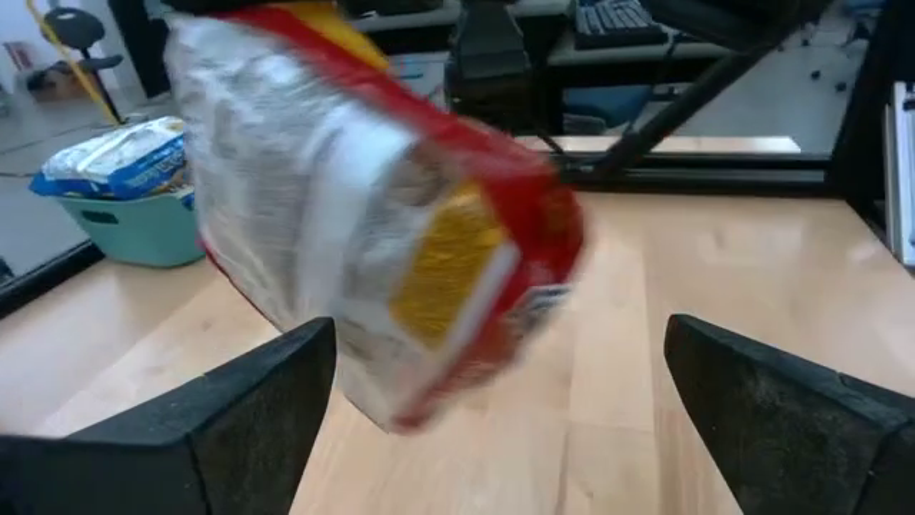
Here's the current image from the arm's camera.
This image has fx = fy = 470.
To get my fingers lined up with the packet @ (358, 215), which way and how far do I move sideways (centimetres)? Left: 2.9 cm
Would you say the end effector should go up or down, in its camera view, to point directly at the packet @ (358, 215)? Up
